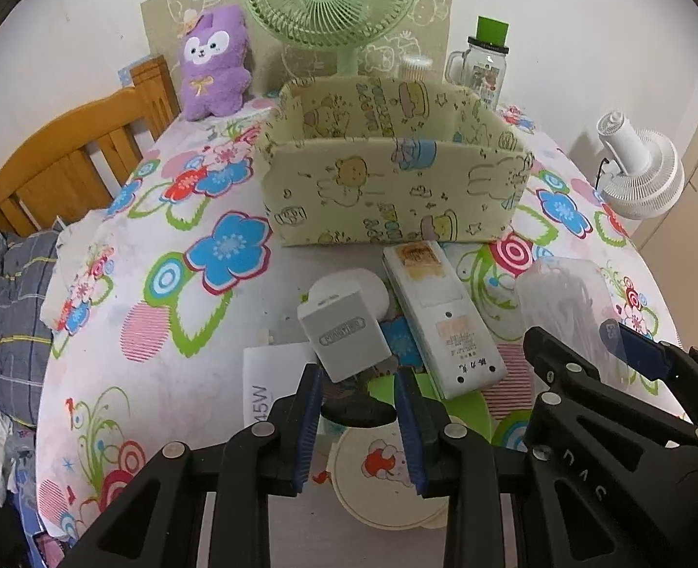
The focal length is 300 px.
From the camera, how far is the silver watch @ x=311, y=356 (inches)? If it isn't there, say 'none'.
none
